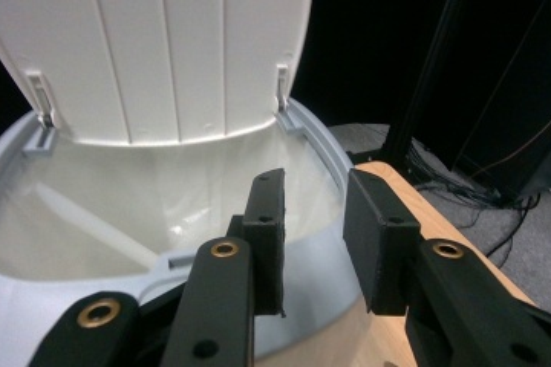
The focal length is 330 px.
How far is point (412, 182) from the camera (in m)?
1.60
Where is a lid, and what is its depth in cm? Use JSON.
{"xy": [149, 72], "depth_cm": 20.0}
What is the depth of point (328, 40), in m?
1.29
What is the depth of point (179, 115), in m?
0.22
